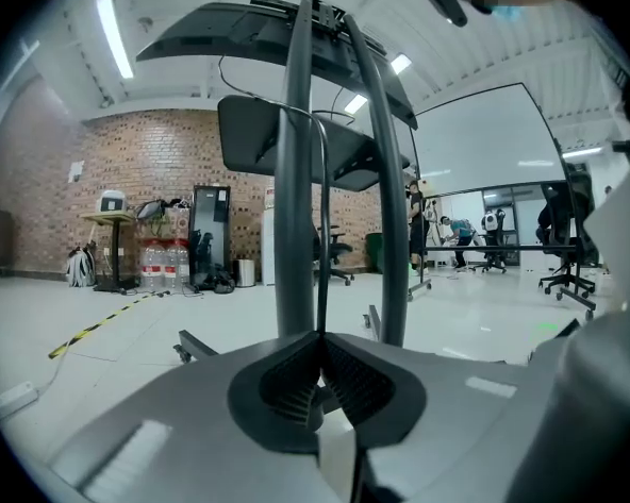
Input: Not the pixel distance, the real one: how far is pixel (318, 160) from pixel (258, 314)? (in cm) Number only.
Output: 85.3
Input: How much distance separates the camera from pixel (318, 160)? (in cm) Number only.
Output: 39.8
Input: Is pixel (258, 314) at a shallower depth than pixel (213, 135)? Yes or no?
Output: yes
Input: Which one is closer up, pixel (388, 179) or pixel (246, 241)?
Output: pixel (388, 179)
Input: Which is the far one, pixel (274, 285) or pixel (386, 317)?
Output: pixel (274, 285)
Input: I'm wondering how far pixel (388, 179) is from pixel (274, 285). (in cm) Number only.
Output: 163.2
